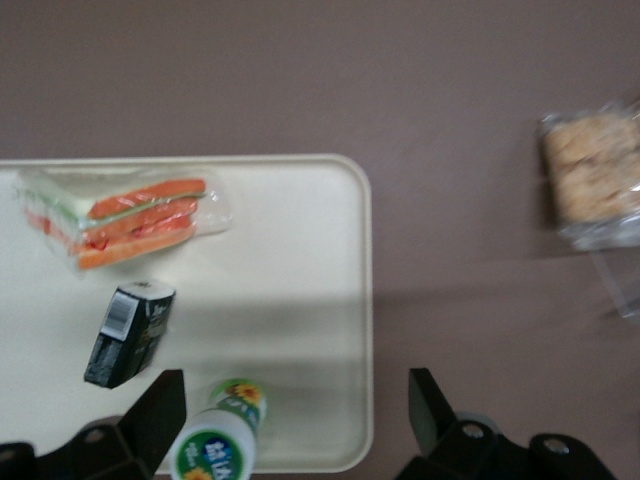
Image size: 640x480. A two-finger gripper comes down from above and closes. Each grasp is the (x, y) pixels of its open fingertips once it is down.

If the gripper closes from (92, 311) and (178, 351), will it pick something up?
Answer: Yes

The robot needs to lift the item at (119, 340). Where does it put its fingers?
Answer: [[95, 318], [179, 338]]

